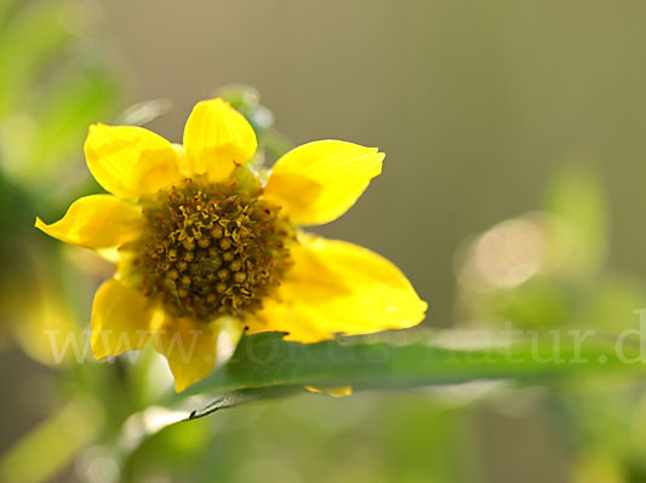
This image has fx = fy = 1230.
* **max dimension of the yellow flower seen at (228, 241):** 1.4 in.
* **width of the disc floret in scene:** 0.6 in.
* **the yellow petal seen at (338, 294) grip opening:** 0.3 in.
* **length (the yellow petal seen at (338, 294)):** 0.6 in.
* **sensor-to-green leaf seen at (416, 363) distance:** 4.4 in.
